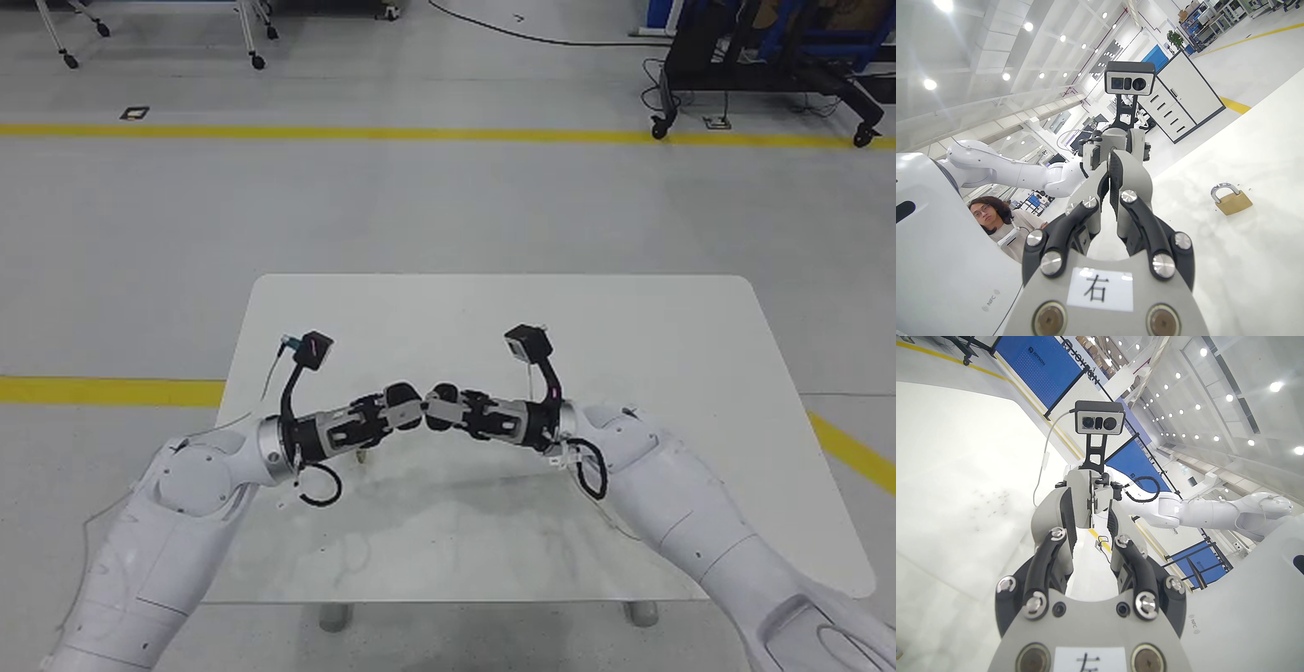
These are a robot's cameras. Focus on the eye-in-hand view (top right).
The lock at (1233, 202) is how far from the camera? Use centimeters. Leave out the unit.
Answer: 23.3
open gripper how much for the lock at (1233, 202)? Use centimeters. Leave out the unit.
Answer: 4.1
